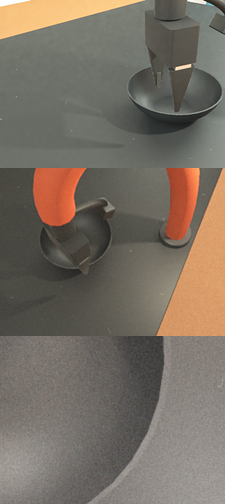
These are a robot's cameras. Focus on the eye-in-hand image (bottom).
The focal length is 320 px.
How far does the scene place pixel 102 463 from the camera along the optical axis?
17.2cm

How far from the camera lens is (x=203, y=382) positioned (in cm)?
19.8

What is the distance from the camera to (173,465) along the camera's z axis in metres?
0.22

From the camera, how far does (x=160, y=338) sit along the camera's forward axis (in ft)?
0.43

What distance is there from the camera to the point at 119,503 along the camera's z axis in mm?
239
